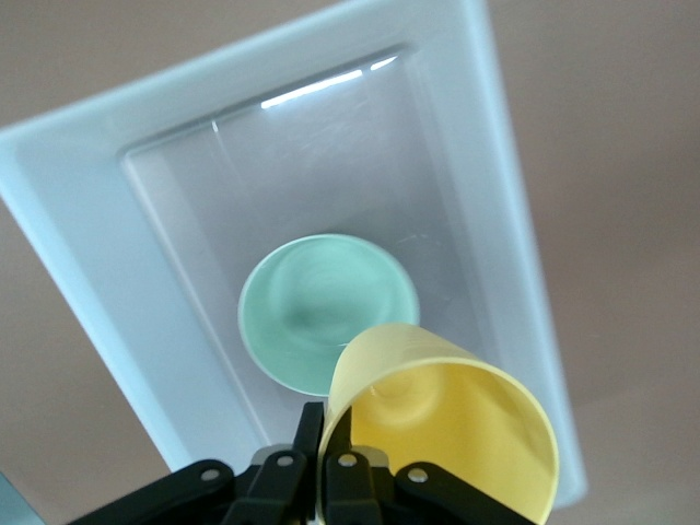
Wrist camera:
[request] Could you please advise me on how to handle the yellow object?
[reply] Keep a gentle but steady grip on its wall so that it doesn't slip or get squeezed out of shape.
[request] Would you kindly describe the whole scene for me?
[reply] A pale, translucent rectangular bin sits at an angle on a plain brownish surface, with a round mint-green vessel resting inside. In the foreground, black gripper fingers hold the rim of a yellow cup, whose open end faces the camera. Bright light reflects off the bottom of the bin near its far edge.
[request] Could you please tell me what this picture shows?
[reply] A black gripper is holding a yellow cup over a translucent plastic bin that has a round mint-green cup or bowl inside it.
[request] The bowl @ x=317, y=312 or the cup @ x=459, y=427: which one is nearer the camera? Reply in plain English.
[reply] The nearer one is the cup.
